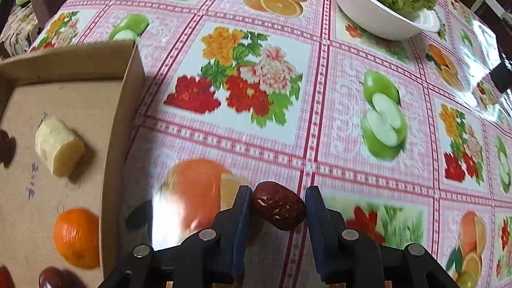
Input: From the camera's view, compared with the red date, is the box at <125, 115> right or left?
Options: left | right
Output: left
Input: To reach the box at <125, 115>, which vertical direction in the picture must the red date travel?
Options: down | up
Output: up
